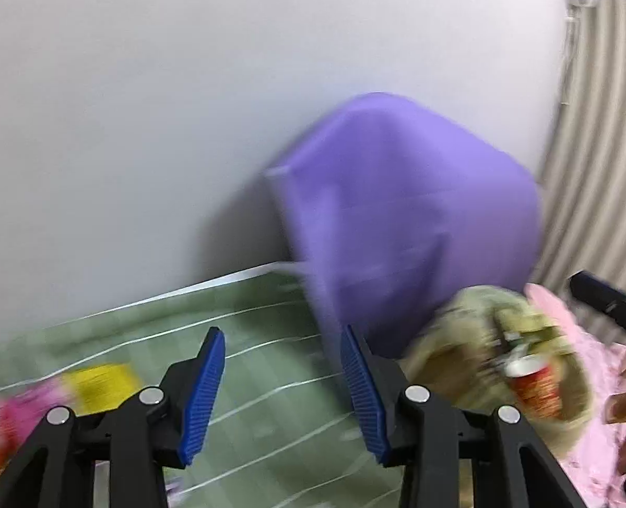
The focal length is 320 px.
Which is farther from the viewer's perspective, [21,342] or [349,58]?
[349,58]

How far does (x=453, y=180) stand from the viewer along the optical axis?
38.2 cm

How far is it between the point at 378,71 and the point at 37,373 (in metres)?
0.49

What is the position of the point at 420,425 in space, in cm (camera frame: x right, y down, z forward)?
(2.8, 4.2, 6.8)

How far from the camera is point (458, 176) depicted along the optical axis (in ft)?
1.30

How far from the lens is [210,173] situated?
27.3cm

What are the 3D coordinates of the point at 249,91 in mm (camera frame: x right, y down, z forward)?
(-54, -145, 254)

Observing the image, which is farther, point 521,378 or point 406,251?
point 406,251

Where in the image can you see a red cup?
(538, 387)

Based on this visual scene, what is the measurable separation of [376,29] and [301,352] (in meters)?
0.38

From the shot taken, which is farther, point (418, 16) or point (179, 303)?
point (418, 16)

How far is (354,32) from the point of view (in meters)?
0.29

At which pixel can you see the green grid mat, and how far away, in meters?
(274,447), 0.251 meters

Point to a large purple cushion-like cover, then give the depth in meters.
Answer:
[404, 217], 0.350 meters

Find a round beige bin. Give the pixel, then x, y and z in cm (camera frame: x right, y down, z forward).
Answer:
[441, 342], at (12.6, 8.5, 28.5)

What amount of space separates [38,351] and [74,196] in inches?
5.92

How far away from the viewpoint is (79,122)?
17.3 centimetres

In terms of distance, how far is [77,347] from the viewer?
22.4 centimetres

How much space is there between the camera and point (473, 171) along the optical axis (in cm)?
44.3

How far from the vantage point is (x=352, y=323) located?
0.36 metres

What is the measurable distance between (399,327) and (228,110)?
31.0cm
